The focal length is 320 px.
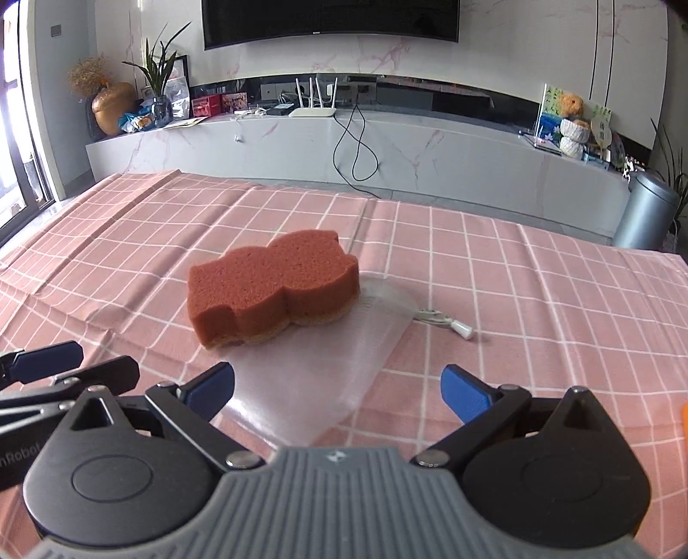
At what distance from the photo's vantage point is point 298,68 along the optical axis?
1.28 meters

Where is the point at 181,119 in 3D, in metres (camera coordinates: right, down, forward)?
(-0.872, -0.950, 1.460)

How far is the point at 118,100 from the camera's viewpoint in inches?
53.65

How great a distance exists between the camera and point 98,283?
261 millimetres

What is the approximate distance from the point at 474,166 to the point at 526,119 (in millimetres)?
437

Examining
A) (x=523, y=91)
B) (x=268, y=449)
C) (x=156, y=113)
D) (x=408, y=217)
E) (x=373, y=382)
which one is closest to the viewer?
(x=268, y=449)

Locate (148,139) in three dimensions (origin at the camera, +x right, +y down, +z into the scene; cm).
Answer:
(-105.2, -83.4, 142.0)

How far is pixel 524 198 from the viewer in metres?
1.17

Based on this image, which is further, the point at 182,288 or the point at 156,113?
the point at 156,113

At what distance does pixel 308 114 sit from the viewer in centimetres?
123.3

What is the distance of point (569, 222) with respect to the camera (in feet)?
3.79

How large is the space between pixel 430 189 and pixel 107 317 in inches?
50.85

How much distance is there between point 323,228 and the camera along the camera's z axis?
0.32 meters

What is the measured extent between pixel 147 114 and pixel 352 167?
1.25 metres

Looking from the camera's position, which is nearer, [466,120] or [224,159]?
[466,120]

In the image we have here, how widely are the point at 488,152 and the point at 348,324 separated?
1.21m

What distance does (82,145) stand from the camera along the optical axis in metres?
1.53
